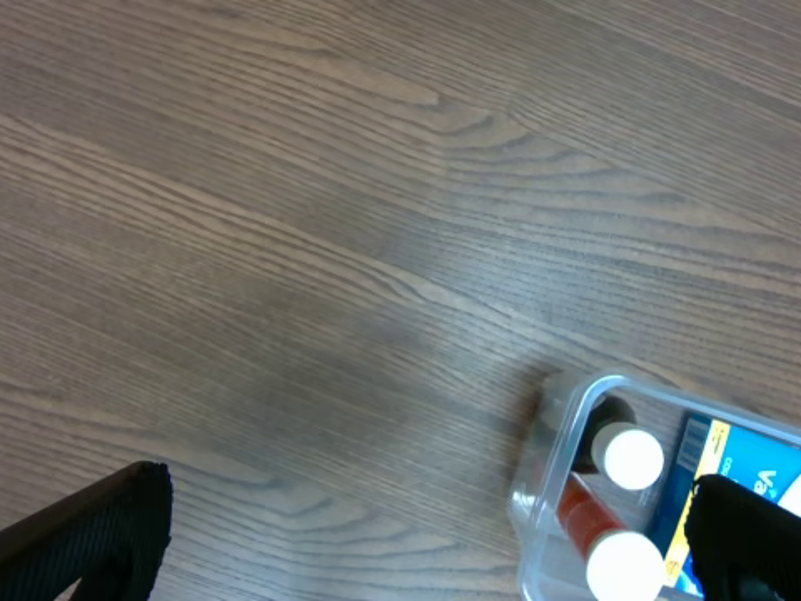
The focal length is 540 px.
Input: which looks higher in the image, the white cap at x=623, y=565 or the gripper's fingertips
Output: The gripper's fingertips.
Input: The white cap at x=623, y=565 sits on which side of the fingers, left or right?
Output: Right.
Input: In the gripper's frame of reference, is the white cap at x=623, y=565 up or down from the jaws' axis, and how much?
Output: Down: 5.4in.
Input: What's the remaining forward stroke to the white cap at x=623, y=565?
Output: 3.6in.
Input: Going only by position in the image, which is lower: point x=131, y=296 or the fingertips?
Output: The fingertips.
